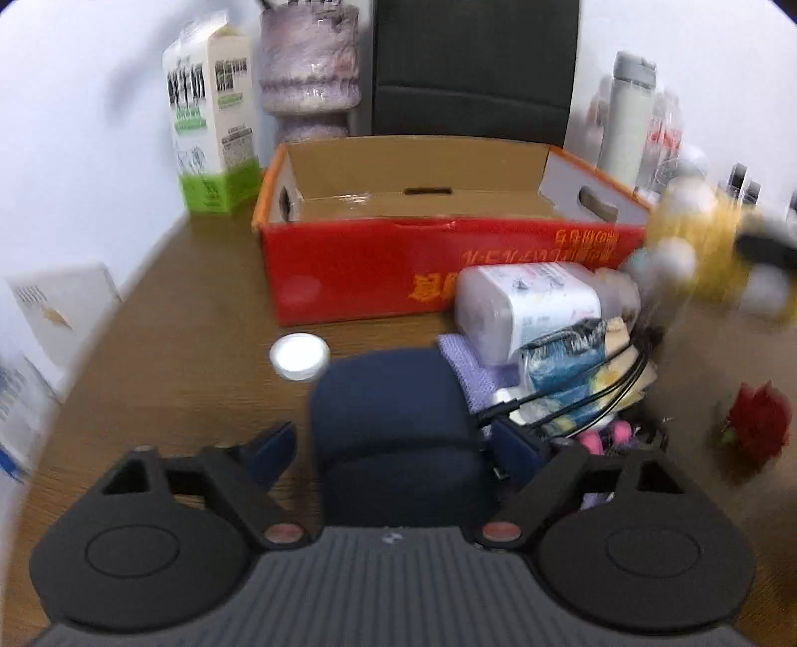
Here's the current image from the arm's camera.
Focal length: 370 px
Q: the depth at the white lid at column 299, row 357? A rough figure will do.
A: roughly 20 cm
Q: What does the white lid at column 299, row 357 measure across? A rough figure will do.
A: roughly 4 cm
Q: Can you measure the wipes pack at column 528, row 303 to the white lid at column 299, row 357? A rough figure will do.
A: roughly 13 cm
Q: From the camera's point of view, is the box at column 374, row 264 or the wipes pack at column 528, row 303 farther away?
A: the box
